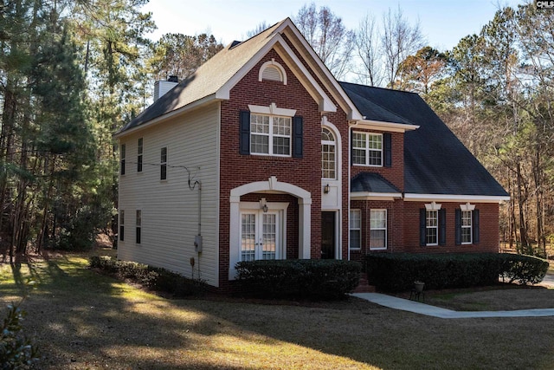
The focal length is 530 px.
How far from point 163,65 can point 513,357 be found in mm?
39279

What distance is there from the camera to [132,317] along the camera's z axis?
11750mm

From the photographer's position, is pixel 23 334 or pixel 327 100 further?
pixel 327 100

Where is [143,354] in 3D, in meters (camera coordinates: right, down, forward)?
(-2.16, 2.74, 8.51)

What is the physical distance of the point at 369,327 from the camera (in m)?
11.9

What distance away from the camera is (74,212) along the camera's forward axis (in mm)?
31766

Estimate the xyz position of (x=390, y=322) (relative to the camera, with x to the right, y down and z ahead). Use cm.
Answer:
(271, 328, 1255)

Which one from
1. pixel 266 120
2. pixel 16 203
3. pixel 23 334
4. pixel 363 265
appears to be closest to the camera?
pixel 23 334

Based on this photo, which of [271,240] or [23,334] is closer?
[23,334]

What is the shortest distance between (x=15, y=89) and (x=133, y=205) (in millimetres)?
8120

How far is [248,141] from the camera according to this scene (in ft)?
53.1

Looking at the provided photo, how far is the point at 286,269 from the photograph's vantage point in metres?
14.9

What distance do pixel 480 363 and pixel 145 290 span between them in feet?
36.6

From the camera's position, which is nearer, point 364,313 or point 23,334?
point 23,334

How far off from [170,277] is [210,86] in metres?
6.18

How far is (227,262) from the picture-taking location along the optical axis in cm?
1572

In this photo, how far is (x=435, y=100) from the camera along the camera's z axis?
44.2 m

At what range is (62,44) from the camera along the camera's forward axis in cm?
2177

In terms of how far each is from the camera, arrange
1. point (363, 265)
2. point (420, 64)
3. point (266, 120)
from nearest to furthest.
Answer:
point (266, 120) < point (363, 265) < point (420, 64)

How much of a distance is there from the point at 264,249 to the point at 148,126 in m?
7.32

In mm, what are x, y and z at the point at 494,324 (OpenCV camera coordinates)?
(5240, 3354, 12688)

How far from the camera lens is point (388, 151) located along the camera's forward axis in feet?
69.8

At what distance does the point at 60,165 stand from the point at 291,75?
47.7 feet
